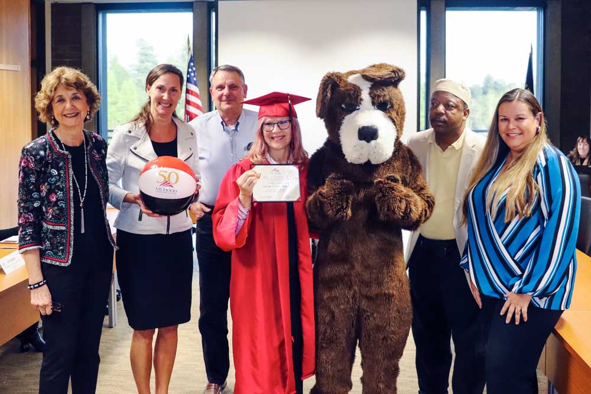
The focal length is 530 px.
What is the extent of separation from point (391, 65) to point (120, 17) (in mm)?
5787

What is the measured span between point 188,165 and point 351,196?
2.54ft

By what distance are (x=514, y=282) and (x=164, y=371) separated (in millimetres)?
1530

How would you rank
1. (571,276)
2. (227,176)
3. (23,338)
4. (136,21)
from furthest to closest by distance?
(136,21) → (23,338) → (227,176) → (571,276)

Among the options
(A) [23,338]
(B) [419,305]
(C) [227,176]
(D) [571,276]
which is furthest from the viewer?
(A) [23,338]

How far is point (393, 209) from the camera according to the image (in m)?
1.83

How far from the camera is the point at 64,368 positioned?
1.95 metres

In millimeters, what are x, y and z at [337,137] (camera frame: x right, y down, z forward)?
(156, -224, 1976)

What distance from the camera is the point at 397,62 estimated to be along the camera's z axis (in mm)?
5926

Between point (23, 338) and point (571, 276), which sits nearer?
point (571, 276)

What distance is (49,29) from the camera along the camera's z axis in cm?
663

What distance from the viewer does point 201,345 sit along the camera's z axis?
354cm

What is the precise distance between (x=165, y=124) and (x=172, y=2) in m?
4.92

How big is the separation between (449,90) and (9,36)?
3600mm

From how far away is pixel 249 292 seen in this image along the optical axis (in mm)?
1992

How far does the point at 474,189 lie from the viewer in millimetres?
1906

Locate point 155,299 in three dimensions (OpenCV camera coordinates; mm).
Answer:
(-590, 432, 2213)

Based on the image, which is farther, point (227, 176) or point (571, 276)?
point (227, 176)

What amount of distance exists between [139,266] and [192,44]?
4.93m

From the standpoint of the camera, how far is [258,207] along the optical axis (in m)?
1.99

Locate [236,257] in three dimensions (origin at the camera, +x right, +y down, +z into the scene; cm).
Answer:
(-23, 23, 201)

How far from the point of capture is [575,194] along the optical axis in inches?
66.2
